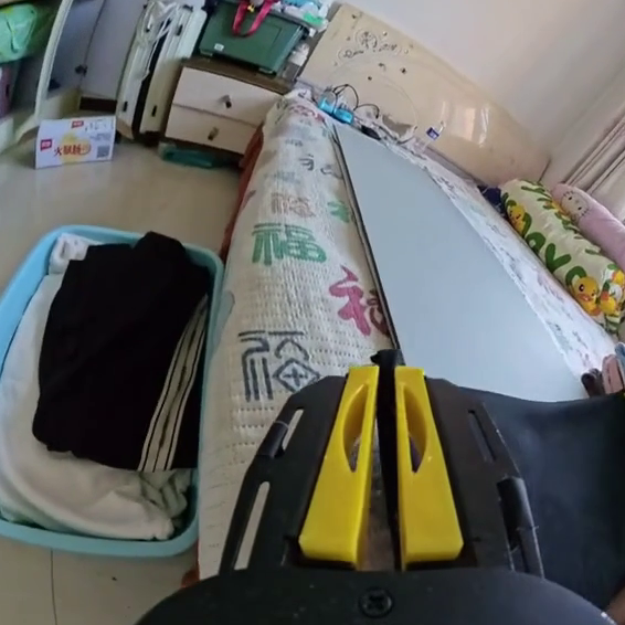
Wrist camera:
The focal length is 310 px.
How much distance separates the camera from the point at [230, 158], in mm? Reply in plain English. Looking through the camera, the point at [230, 158] is about 1493 millimeters away.
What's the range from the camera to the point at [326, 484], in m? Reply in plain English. Relative to the camera, the point at [326, 484] sits at a depth of 0.070 meters.
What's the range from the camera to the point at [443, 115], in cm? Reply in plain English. Looking through the camera, the point at [443, 115] is about 175.8 centimeters away.
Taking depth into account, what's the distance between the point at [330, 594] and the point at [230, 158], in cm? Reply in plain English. Taking depth into account, the point at [330, 594] and the point at [230, 158] are 173.2 centimeters apart.
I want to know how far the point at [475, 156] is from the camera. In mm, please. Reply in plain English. Looking through the camera, the point at [475, 156] is about 1921 millimeters away.
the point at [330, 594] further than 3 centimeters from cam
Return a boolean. true
